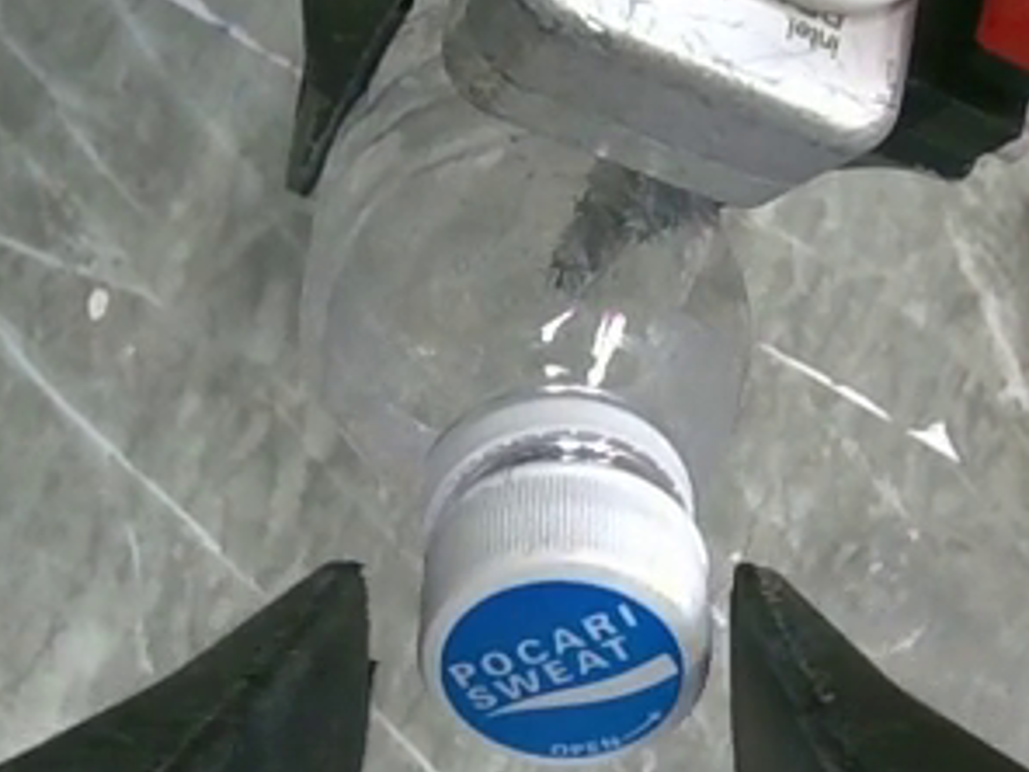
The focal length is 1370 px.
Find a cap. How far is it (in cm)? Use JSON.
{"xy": [561, 585], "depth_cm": 13.1}
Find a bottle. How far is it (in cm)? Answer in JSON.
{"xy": [523, 307], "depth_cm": 16.3}
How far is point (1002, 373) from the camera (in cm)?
51.1
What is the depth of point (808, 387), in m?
0.478
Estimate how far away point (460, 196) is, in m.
0.169
